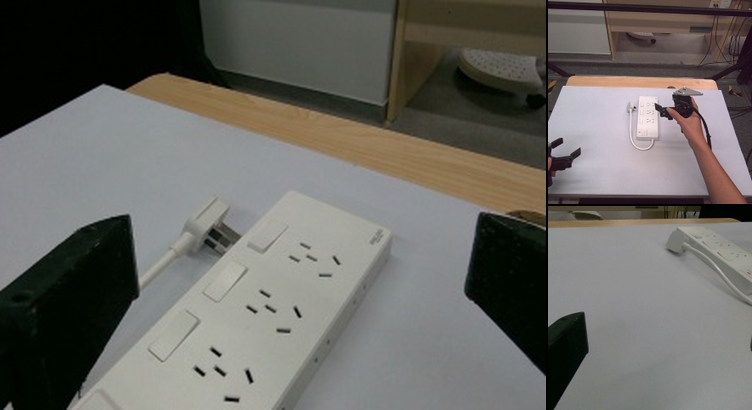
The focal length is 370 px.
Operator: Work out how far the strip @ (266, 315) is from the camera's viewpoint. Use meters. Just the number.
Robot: 0.212
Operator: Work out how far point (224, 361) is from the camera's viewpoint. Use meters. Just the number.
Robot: 0.196
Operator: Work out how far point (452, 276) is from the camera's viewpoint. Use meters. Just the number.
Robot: 0.248
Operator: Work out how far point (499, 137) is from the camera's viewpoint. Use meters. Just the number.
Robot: 1.358
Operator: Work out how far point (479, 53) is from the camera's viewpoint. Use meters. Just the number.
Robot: 1.610
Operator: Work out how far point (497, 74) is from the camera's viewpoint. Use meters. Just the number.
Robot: 1.483
